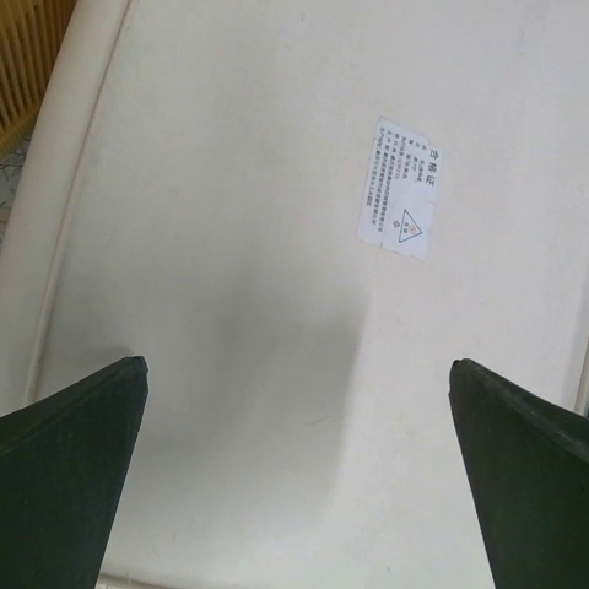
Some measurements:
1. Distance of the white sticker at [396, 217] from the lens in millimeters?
197 mm.
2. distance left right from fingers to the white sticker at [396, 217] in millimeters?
Right 36 mm.
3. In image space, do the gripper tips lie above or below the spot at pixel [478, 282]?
Below.
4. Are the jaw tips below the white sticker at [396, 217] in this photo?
Yes.
